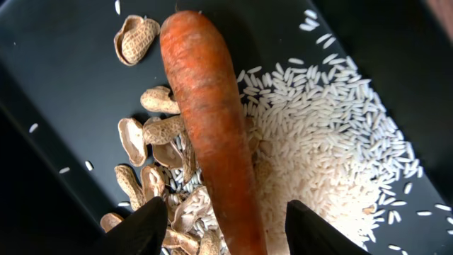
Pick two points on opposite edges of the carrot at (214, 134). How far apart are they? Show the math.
True size ~ 2.2 cm
Edges: (193, 142), (244, 125)
Size in pixels = sqrt((244 - 193)**2 + (142 - 125)**2) = 54 px
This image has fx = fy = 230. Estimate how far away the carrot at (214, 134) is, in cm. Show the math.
Distance from the camera = focal length * true size / size in pixels = 230 * 2.2 / 54 = 9.4 cm
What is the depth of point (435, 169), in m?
0.104
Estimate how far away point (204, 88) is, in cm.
8.5
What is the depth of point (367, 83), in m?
0.104
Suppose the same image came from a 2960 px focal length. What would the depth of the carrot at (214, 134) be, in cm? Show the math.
Distance from the camera = focal length * true size / size in pixels = 2960 * 2.2 / 54 = 120.6 cm
